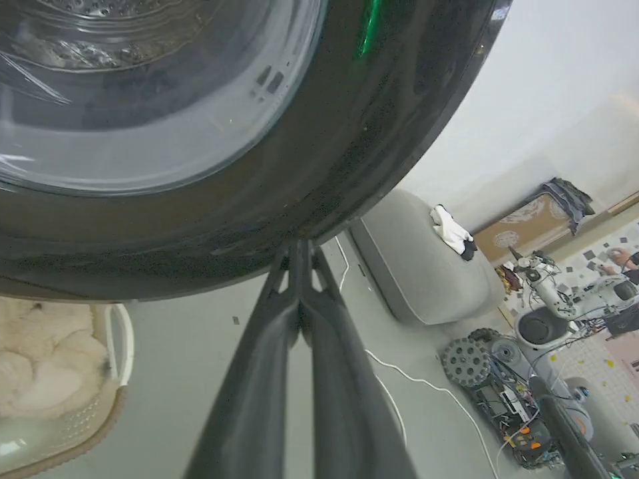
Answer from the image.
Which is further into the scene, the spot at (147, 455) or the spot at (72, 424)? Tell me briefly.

The spot at (147, 455) is farther.

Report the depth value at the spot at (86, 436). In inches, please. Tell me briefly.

That's 13.6 in.

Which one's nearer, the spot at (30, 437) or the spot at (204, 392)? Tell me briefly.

That would be the spot at (30, 437).

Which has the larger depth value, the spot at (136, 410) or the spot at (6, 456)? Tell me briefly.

The more distant is the spot at (136, 410).

